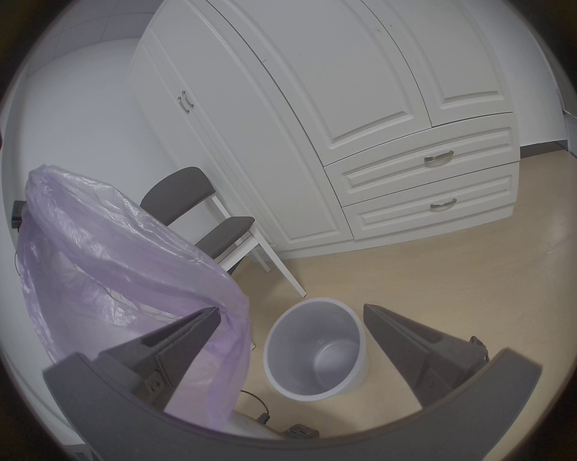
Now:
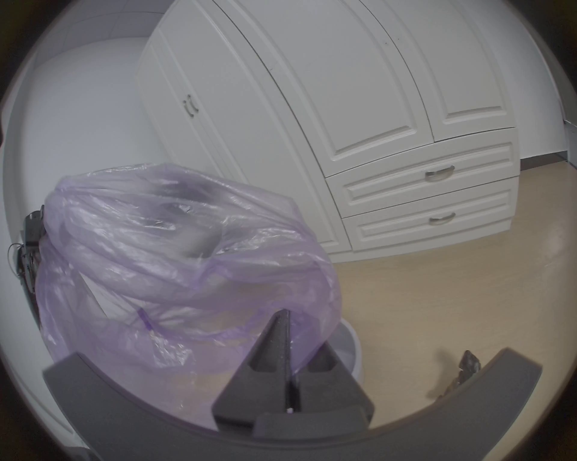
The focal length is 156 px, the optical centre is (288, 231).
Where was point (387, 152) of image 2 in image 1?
[384, 138]
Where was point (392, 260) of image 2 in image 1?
[394, 248]
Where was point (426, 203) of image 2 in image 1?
[426, 188]
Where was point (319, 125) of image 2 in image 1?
[315, 113]
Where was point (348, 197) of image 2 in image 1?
[347, 185]
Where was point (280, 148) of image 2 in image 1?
[277, 138]
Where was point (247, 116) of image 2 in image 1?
[243, 108]
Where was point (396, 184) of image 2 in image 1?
[395, 170]
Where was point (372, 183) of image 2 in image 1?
[371, 170]
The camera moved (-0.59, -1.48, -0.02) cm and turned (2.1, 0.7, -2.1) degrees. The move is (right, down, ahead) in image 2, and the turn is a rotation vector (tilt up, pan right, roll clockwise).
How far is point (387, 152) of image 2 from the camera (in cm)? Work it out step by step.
Match in image 1: (384, 138)
Lens distortion: too large to triangulate
Depth by eye ≈ 41.8 cm
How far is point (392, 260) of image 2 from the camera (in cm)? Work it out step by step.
Match in image 1: (394, 248)
Lens distortion: too large to triangulate
Depth by eye ≈ 62.4 cm
